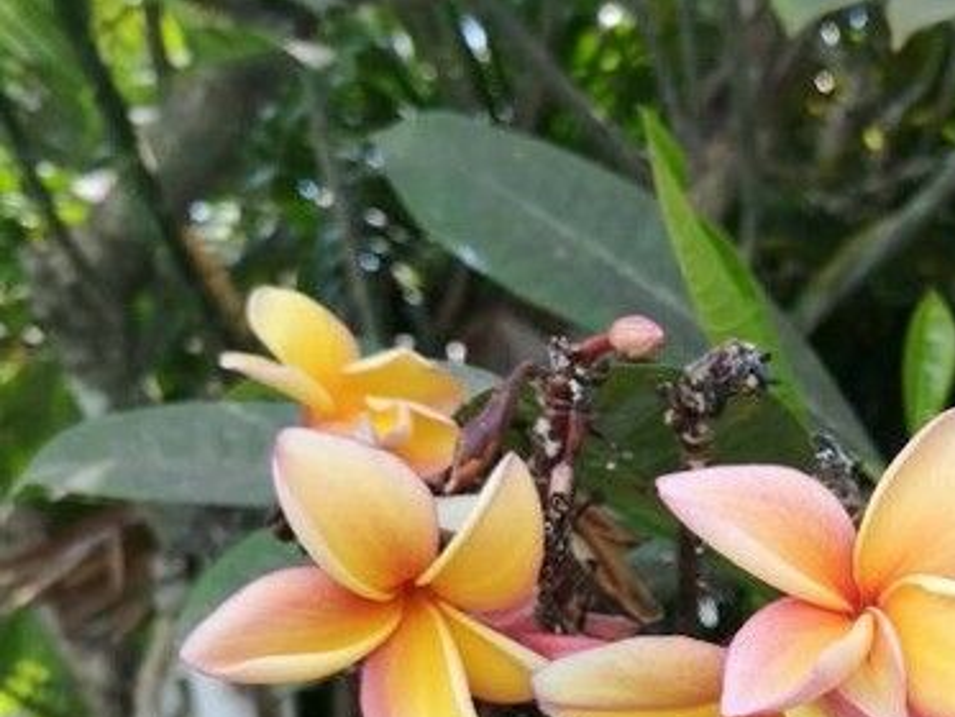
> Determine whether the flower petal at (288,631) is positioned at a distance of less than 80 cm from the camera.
yes
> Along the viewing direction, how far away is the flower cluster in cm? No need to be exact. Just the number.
51
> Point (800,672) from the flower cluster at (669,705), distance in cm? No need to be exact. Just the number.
4
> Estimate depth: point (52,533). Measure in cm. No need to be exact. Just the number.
104
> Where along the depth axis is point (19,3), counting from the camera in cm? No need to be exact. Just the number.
92
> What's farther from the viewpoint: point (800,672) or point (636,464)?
point (636,464)
